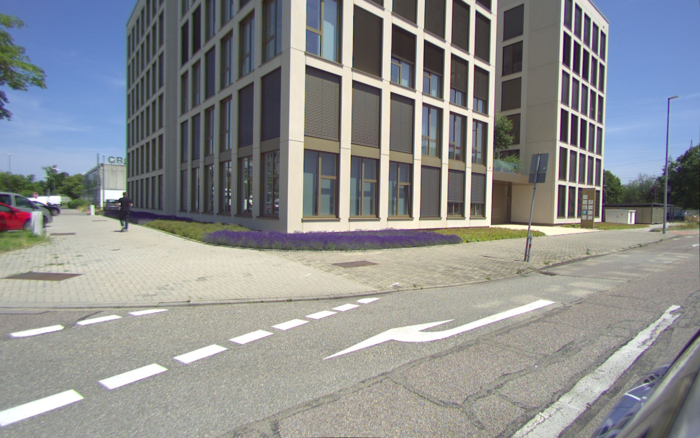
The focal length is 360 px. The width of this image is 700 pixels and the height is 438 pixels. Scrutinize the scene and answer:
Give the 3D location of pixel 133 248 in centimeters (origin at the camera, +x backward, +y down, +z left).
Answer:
(-1161, 104, 681)

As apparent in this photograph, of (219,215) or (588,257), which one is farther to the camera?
(219,215)

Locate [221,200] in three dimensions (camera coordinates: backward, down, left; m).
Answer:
(-21.86, -0.80, 7.46)

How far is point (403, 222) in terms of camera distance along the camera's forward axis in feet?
65.9

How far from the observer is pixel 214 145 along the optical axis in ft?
71.9

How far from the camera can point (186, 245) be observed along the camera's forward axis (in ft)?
40.9

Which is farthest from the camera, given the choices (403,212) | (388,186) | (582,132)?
(582,132)

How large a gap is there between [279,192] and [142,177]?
29191mm

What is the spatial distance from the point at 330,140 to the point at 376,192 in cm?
389

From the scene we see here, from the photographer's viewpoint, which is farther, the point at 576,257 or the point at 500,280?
the point at 576,257

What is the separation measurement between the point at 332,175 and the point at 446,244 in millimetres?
6000

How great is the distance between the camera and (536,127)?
3509 cm

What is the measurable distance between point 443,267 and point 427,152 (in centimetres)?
1304

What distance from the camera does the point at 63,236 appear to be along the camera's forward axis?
49.7ft

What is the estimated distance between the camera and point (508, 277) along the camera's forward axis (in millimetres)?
9463

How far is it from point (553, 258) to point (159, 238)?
1450 cm

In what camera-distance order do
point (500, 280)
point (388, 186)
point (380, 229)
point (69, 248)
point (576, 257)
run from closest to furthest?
point (500, 280) → point (69, 248) → point (576, 257) → point (380, 229) → point (388, 186)

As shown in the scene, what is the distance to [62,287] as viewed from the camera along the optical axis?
22.2 feet

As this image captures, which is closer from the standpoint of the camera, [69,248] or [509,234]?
[69,248]

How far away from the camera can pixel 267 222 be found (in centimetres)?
1678

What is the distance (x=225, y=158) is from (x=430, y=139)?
12132mm

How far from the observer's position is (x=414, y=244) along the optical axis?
47.5ft

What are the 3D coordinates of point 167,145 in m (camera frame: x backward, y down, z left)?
(-31.30, -5.80, 15.39)
